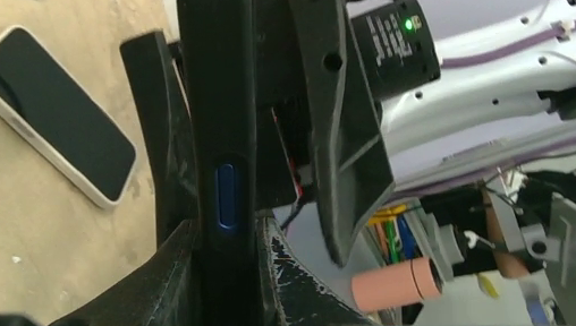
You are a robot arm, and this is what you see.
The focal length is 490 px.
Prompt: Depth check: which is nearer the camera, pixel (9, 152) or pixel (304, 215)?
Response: pixel (9, 152)

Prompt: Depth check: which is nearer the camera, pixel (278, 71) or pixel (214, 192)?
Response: pixel (214, 192)

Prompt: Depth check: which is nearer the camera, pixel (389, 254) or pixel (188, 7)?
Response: pixel (188, 7)

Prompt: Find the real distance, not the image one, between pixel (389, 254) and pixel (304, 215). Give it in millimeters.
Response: roughly 400 millimeters

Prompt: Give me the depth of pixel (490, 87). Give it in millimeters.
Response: roughly 376 millimeters

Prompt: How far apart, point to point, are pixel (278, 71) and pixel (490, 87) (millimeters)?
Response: roughly 220 millimeters

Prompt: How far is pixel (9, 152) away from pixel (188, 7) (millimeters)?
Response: roughly 302 millimeters

